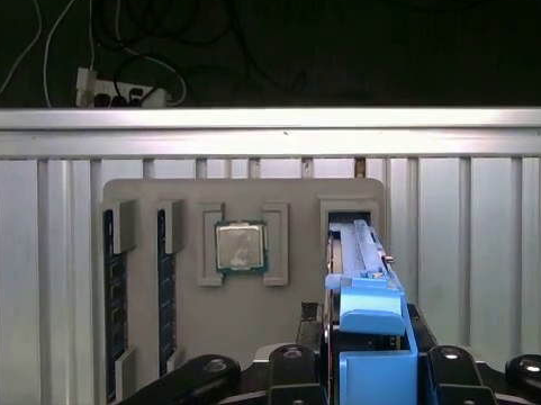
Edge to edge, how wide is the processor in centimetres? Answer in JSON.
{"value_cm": 3.5}
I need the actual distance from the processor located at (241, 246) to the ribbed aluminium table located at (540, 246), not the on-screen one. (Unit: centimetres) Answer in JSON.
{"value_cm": 22.6}
